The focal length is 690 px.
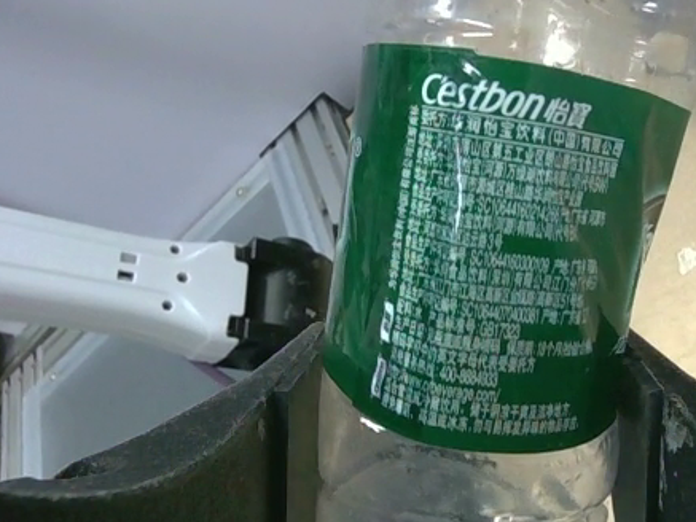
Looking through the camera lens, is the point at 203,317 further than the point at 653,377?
Yes

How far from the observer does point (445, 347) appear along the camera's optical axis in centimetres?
10.2

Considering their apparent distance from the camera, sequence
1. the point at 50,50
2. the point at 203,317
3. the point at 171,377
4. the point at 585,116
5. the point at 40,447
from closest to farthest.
the point at 585,116
the point at 203,317
the point at 50,50
the point at 171,377
the point at 40,447

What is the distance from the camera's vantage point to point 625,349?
0.379 ft

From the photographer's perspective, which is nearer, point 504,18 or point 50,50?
point 504,18

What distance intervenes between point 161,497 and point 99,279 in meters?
0.35

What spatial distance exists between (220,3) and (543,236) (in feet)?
1.91

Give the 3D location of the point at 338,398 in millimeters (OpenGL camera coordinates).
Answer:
(-1, -23, -117)

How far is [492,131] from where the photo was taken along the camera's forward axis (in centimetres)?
9.6

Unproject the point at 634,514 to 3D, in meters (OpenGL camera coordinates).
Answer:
(0.046, -0.041, -0.103)

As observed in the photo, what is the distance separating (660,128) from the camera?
10.2 centimetres

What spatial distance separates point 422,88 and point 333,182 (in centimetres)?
55.9

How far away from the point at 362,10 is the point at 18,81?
11.82 inches

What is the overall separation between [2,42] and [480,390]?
61.6 cm

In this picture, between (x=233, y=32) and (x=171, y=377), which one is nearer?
(x=233, y=32)

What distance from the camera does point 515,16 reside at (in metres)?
0.10

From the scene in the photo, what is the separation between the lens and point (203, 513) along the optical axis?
7.4 cm

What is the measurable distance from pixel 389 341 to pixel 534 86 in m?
0.04

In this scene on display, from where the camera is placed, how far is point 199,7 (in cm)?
62.0

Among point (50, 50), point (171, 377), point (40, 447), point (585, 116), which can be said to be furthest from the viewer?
point (40, 447)

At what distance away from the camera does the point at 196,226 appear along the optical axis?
0.80m

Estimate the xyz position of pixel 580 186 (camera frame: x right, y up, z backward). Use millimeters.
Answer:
(34, 11, -98)

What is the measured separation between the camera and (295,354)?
126 mm
